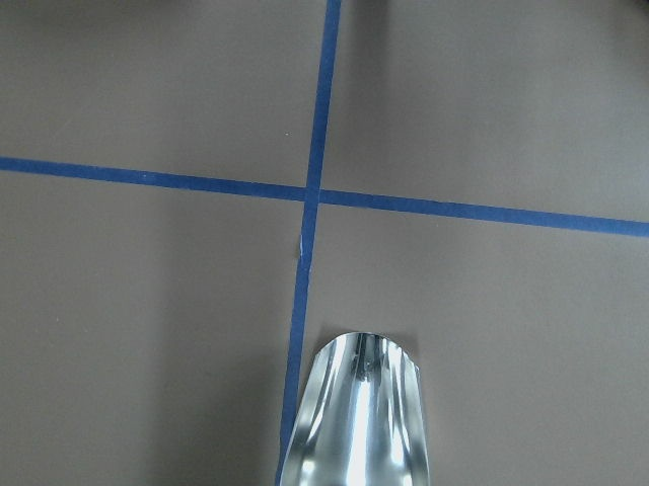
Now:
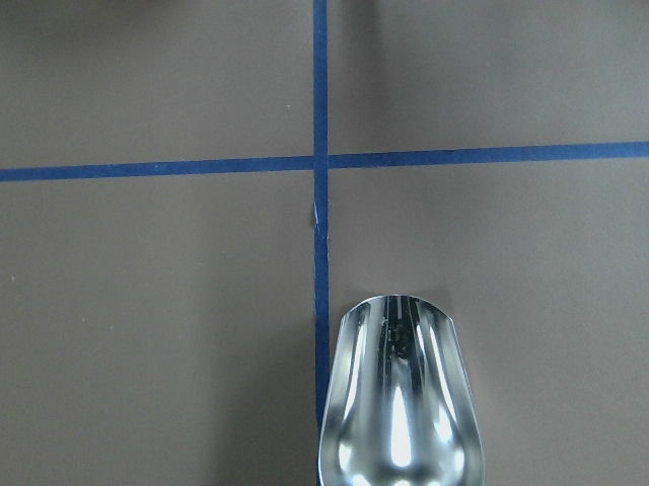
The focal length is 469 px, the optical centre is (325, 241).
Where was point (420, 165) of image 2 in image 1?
[408, 212]
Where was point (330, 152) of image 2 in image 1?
[322, 186]
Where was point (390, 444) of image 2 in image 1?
[347, 469]
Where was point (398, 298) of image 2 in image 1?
[370, 336]
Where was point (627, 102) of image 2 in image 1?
[609, 180]
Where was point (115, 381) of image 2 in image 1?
[87, 381]
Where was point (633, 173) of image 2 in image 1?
[602, 248]
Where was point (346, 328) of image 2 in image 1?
[320, 359]
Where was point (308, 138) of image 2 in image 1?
[303, 169]
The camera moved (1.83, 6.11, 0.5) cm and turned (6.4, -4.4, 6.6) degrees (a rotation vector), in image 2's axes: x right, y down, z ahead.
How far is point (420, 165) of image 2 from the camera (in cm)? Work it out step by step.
Match in image 1: (408, 212)
Lens distortion: small
Corrected for the turn = (408, 212) rotated by (-6.4, 4.4, -6.6) degrees = (445, 253)
Parallax in y = 253 − 165 = 88 px
Pixels from centre = 253 − 241 = 12 px
Depth = (focal length × move down − pixels from centre × move ahead) ÷ parallax = (469 × 6.11 − 12 × 0.5) ÷ 88 = (2865.59 − 6) ÷ 88 = 2859.59 ÷ 88 = 32.5 cm
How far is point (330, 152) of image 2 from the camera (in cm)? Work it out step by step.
Match in image 1: (322, 186)
Lens distortion: small
Corrected for the turn = (322, 186) rotated by (-6.4, 4.4, -6.6) degrees = (355, 237)
Parallax in y = 237 − 152 = 85 px
Pixels from centre = 237 − 241 = -4 px
Depth = (focal length × move down − pixels from centre × move ahead) ÷ parallax = (469 × 6.11 − (-4) × 0.5) ÷ 85 = (2865.59 − (-2)) ÷ 85 = 2867.59 ÷ 85 = 33.7 cm
